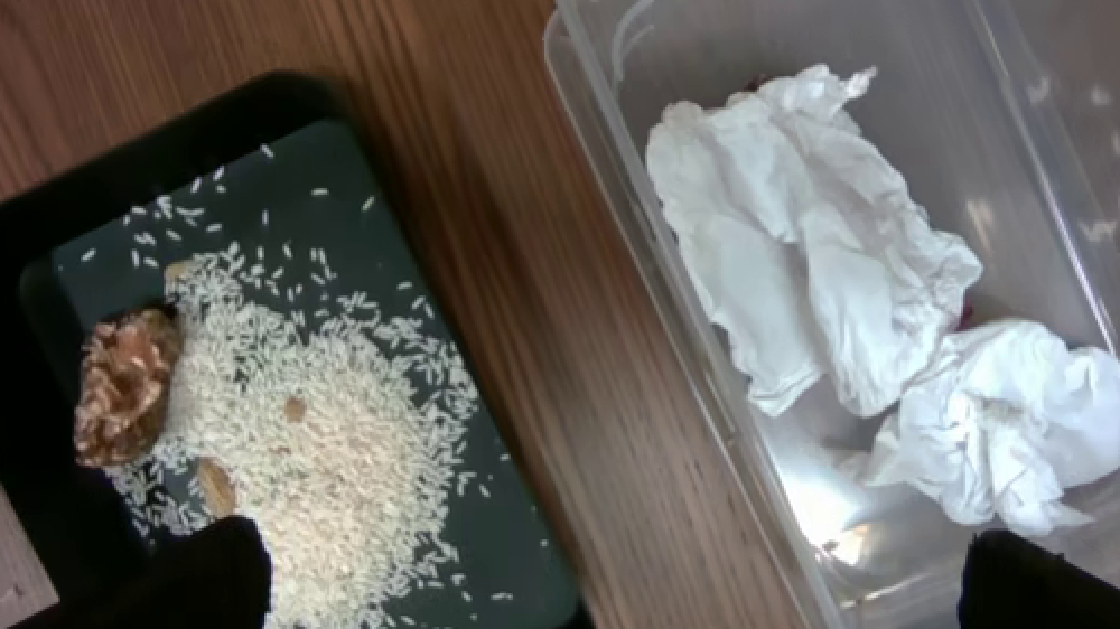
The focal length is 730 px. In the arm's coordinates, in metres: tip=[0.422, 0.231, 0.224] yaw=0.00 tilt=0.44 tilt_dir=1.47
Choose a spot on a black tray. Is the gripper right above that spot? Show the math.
Black tray: at (12, 296)
Spot straight below the gripper: (593, 367)
Gap right in the image ≈ -0.253 m
Gap up in the image ≈ 0.029 m
Image right, in the arm's axes = (cos(yaw), sin(yaw)) = (cos(0.00), sin(0.00)) = (1.000, 0.000)
Image up, in the arm's axes = (-sin(yaw), cos(yaw)) = (0.000, 1.000)
Move = gap right × image right + gap up × image up = -0.253 × (1.000, 0.000) + 0.029 × (0.000, 1.000) = (-0.253, 0.029) m
Target = tip + move = (0.422, 0.231) + (-0.253, 0.029) = (0.169, 0.260) m
Distance to move = √((-0.253)² + 0.029²) = 0.255 m
Lined up (within 0.02 m)? 0.255 ≥ 0.02, so no
